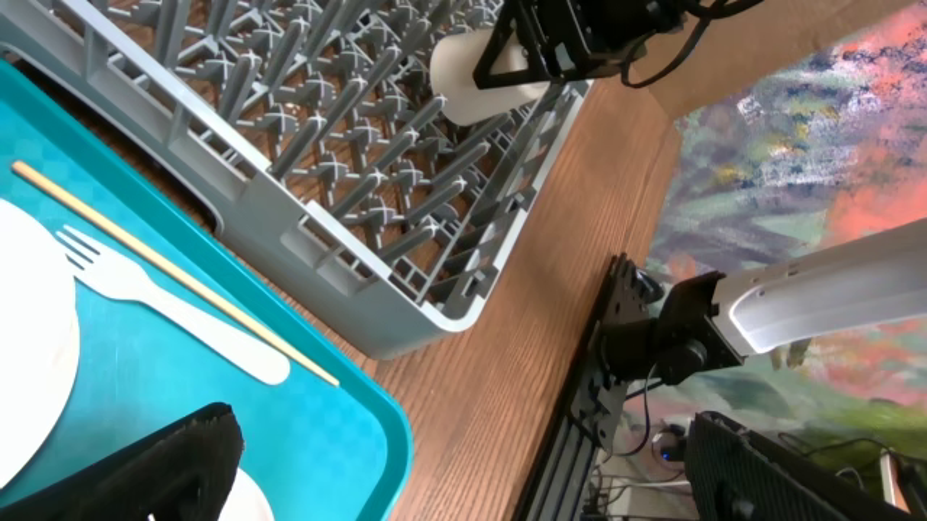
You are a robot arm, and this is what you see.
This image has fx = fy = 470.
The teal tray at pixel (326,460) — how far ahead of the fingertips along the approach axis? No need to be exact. Around 168 mm forward.
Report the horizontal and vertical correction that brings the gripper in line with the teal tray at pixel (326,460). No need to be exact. Move the gripper 99 mm left and 204 mm down.
